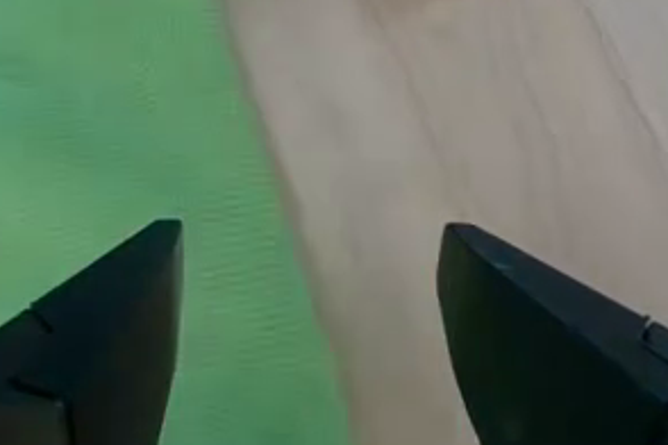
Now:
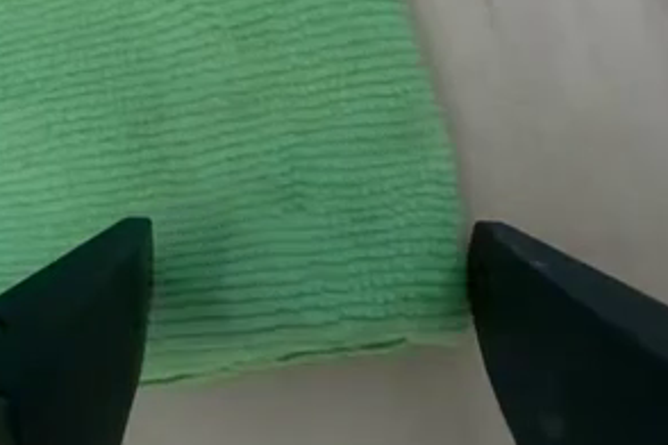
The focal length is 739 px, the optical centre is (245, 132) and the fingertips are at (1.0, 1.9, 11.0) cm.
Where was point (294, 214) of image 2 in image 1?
[228, 437]
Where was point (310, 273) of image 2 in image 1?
out of view
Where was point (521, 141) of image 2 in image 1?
[383, 381]
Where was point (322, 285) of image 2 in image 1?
out of view
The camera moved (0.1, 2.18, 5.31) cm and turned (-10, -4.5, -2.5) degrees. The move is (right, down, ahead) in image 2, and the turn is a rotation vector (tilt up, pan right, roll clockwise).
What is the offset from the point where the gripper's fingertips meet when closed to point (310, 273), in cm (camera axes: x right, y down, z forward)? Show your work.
Match in image 1: out of view, so can't triangulate
Estimated depth ≈ 11.5 cm
Right of the camera = (x − centre x) × depth ÷ focal length = (310 − 245) × 11.5 ÷ 739 = 1.0 cm
Down from the camera = (y − centre y) × depth ÷ focal length = (273 − 132) × 11.5 ÷ 739 = 2.2 cm
Offset = (right, down, depth) − fingertips = (1.0, 2.2, 11.5) − (1.0, 1.9, 11.0) = (0.0, 0.3, 0.5) cm
Would closing now pinch that exact spot? yes
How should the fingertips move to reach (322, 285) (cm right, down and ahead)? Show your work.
Match in image 1: out of view, so can't triangulate
Estimated depth ≈ 11.4 cm
Right of the camera = (x − centre x) × depth ÷ focal length = (322 − 245) × 11.4 ÷ 739 = 1.2 cm
Down from the camera = (y − centre y) × depth ÷ focal length = (285 − 132) × 11.4 ÷ 739 = 2.4 cm
Offset = (right, down, depth) − fingertips = (1.2, 2.4, 11.4) − (1.0, 1.9, 11.0) = (0.2, 0.5, 0.4) cm
Would closing now pinch that exact spot? yes
